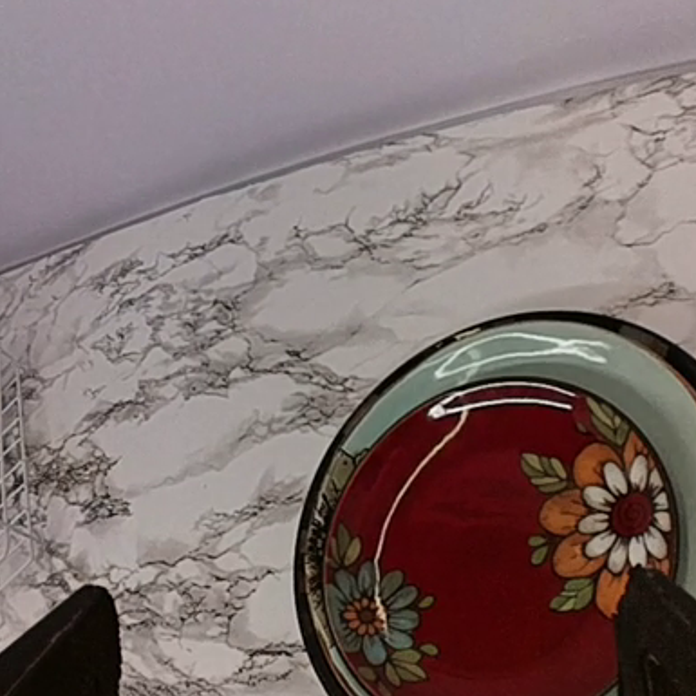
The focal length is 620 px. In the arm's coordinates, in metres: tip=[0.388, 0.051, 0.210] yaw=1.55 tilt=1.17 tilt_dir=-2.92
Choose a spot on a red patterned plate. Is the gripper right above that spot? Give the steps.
Red patterned plate: pixel (490, 528)
Going straight down, the gripper lands at: (563, 663)
Error right in the image: about -0.025 m
Error up in the image: about 0.063 m
Image right, in the arm's axes = (cos(yaw), sin(yaw)) = (cos(1.55), sin(1.55)) = (0.021, 1.000)
Image up, in the arm's axes = (-sin(yaw), cos(yaw)) = (-1.000, 0.021)
Move = error right * image right + error up * image up = -0.025 * (0.021, 1.000) + 0.063 * (-1.000, 0.021) = (-0.064, -0.024) m
Target = tip + move = (0.388, 0.051) + (-0.064, -0.024) = (0.324, 0.027) m
Distance to move = sqrt((-0.064)^2 + (-0.024)^2) = 0.068 m
Lined up (within 0.02 m)? 0.068 >= 0.02, so no
